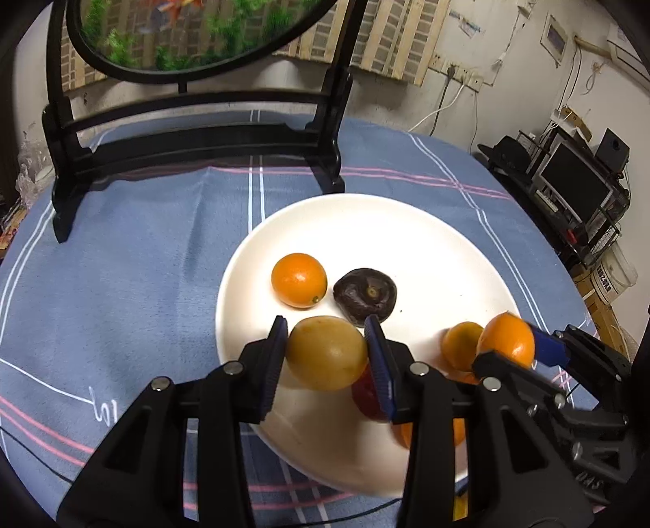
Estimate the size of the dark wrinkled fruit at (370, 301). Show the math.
Actual size ≈ 4.4 cm
Opposite edges: (351, 270), (382, 321)
Size in pixels = √((382 − 351)² + (321 − 270)²) = 60 px
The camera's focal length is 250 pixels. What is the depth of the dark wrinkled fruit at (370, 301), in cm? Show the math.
Distance from the camera = focal length × actual size ÷ size in pixels = 250 × 4.4 ÷ 60 = 18.3 cm
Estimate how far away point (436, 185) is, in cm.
33.9
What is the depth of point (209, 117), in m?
0.355
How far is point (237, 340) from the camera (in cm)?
13.4
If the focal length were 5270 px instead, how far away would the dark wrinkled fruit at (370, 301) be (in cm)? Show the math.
Distance from the camera = focal length × actual size ÷ size in pixels = 5270 × 4.4 ÷ 60 = 386.5 cm
